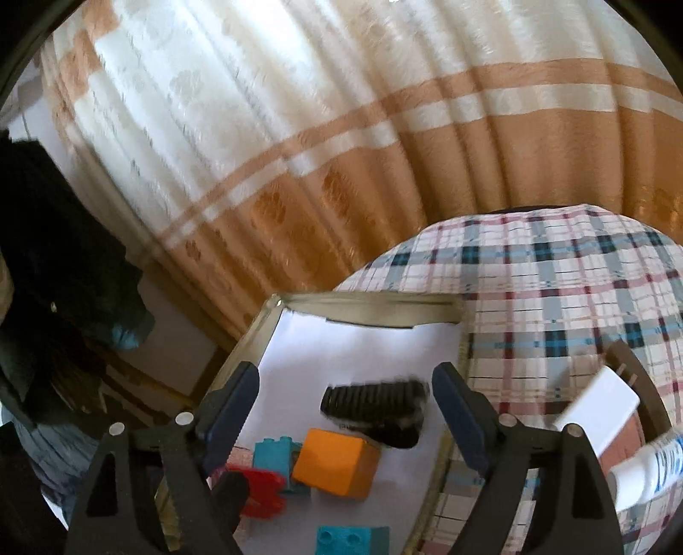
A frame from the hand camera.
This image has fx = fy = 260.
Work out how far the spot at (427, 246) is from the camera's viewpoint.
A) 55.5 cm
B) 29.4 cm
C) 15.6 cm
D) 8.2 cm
B) 29.4 cm
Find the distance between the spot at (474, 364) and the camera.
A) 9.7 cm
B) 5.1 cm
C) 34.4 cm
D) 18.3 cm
D) 18.3 cm
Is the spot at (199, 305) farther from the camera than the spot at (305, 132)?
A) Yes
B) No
A) Yes
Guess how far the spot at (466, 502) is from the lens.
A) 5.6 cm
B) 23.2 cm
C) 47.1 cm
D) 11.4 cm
D) 11.4 cm
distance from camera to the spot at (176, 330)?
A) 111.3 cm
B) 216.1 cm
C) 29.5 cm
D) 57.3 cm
A) 111.3 cm
